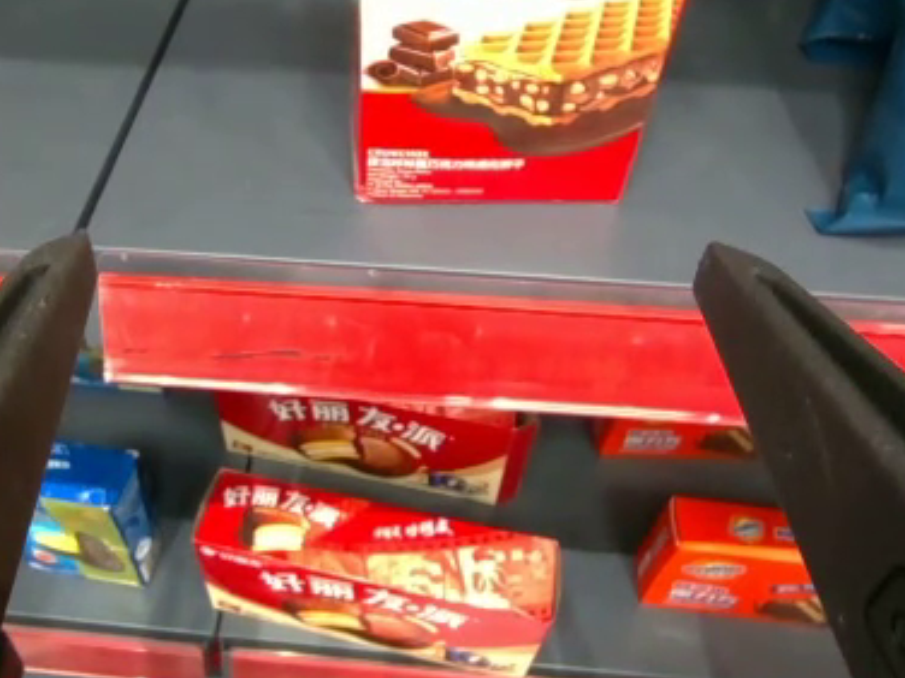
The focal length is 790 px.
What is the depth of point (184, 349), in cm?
28.8
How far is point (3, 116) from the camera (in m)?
0.345
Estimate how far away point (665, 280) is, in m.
0.276
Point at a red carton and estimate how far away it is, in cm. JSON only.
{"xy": [422, 585], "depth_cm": 50.6}
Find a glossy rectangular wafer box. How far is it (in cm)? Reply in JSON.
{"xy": [448, 450], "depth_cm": 61.5}
